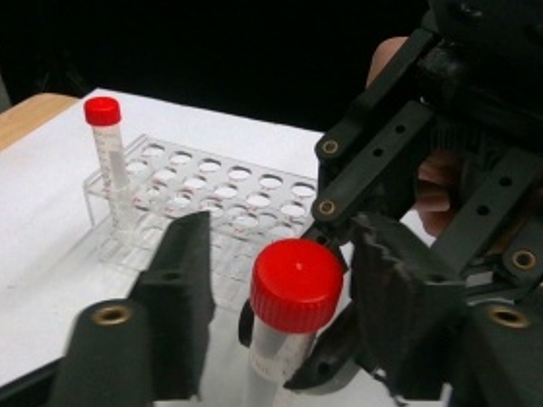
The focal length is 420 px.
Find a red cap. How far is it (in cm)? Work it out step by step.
Pixel: (297, 281)
Opposite edges: (296, 239), (296, 332)
Size in the image = 332 - 239 = 93 px
Physical size: about 2.1 cm
Distance from the camera = focal length * physical size / size in the image = 420 * 2.1 / 93 = 9.5 cm
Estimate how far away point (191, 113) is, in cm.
52.2
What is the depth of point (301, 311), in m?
0.09
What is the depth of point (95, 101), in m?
0.25
